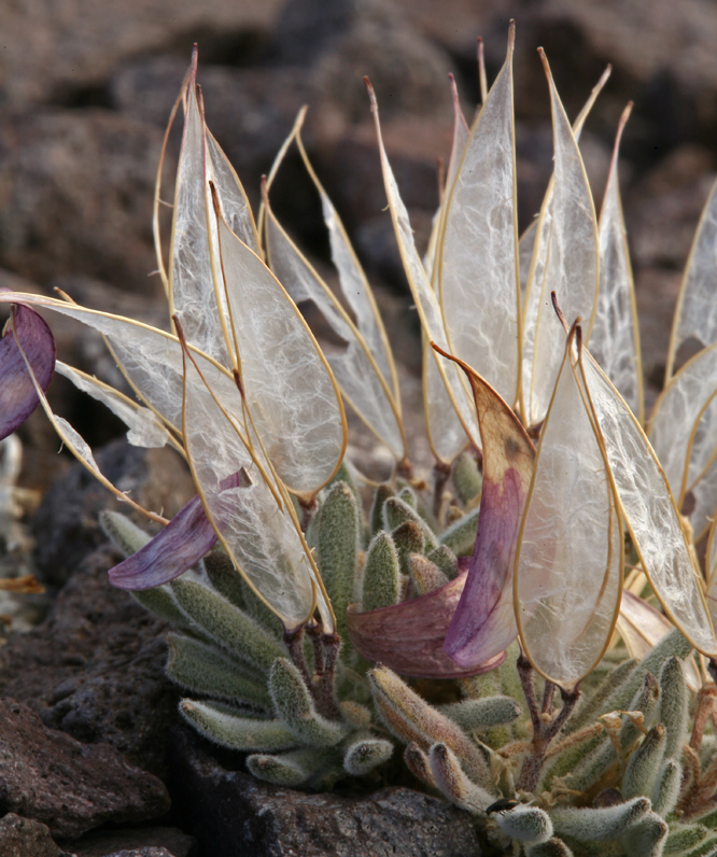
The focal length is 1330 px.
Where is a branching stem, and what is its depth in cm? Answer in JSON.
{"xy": [540, 722], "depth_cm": 12.0}
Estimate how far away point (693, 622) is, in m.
0.116
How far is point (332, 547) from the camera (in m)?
0.137
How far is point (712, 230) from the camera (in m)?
0.153
